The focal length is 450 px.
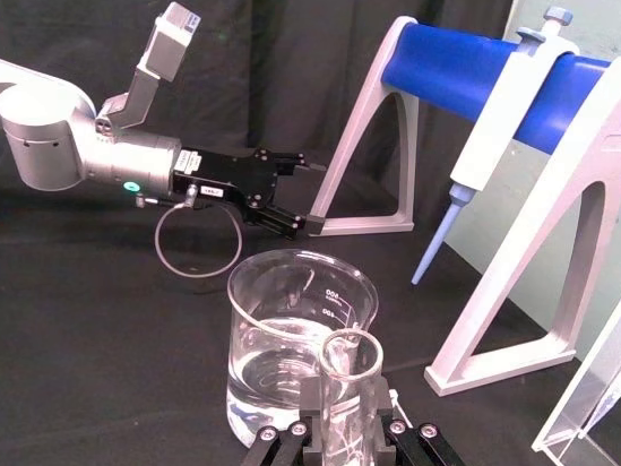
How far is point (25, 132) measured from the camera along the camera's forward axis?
378mm

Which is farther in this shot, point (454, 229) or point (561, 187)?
point (454, 229)

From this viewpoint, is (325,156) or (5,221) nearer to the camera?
(5,221)

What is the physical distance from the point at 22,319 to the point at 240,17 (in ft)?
2.002

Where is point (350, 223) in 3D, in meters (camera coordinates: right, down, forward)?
(0.056, -0.013, 0.634)

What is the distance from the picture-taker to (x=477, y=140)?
34.9 cm

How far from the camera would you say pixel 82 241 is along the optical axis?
505 millimetres

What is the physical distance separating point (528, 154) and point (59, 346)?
2.727 ft

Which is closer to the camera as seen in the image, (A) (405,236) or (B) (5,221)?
(B) (5,221)

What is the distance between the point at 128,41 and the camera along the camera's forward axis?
74.9cm

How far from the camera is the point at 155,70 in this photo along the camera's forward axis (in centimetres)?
34.0

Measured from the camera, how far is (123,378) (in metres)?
0.350

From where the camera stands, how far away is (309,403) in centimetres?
13.9

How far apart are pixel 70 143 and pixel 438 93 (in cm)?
34.9

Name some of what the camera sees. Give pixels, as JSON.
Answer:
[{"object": "beaker", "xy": [301, 339]}, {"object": "tube", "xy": [351, 395]}]

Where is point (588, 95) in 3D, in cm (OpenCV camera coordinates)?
(18.9, -9.3, 30.2)

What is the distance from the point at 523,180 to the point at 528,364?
54.7 cm

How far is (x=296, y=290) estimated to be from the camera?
0.332 meters
